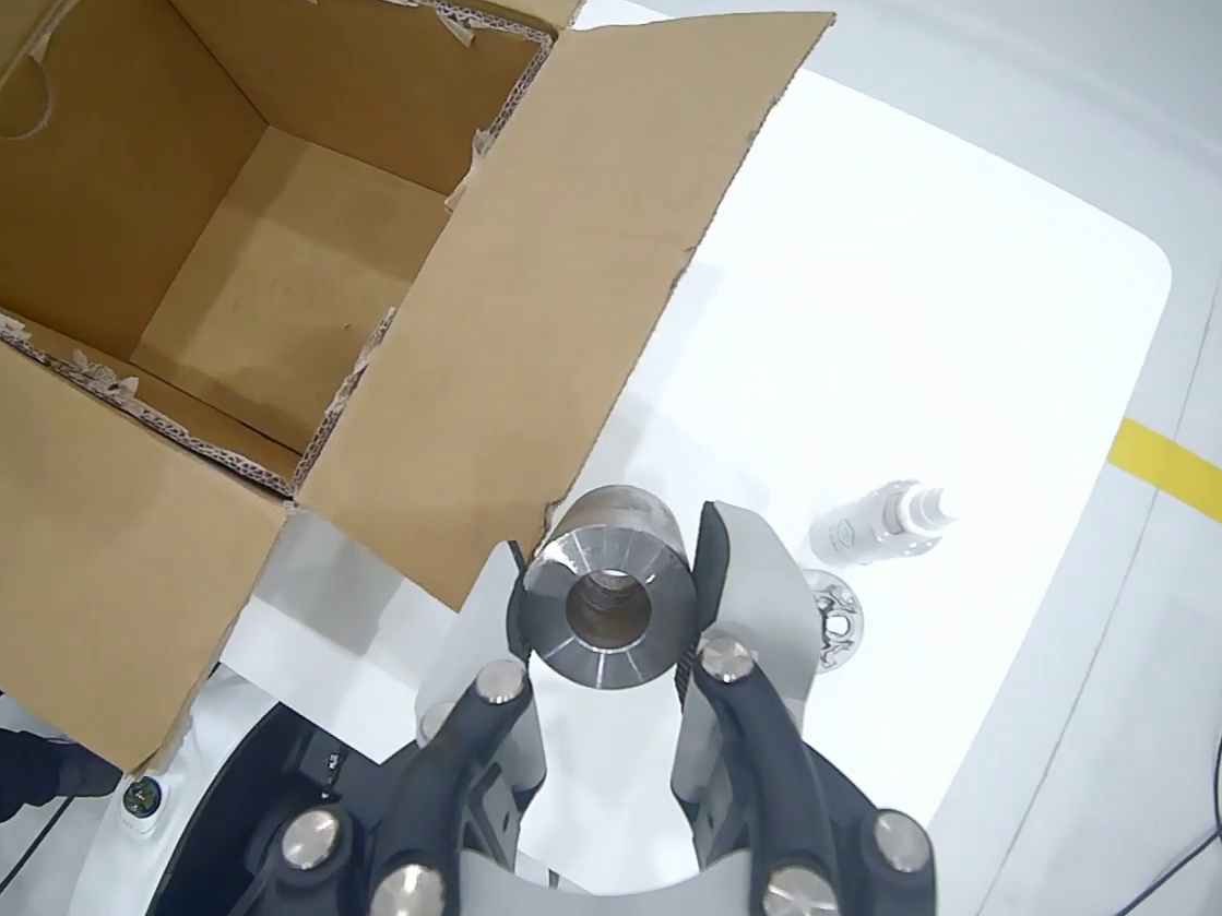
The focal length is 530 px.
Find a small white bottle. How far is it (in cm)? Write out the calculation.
Location: (874, 520)
Opposite edges: (867, 494), (893, 559)
Span in pixels = √((893 - 867)² + (559 - 494)²) = 70 px
Physical span ≈ 3.6 cm
Distance from the camera = focal length · physical span / span in pixels = 530 · 3.6 / 70 = 27.3 cm
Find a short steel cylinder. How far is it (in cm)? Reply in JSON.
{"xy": [609, 604], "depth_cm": 12.0}
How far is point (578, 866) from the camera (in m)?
0.340
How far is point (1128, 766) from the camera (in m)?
0.857
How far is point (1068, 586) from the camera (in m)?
0.899
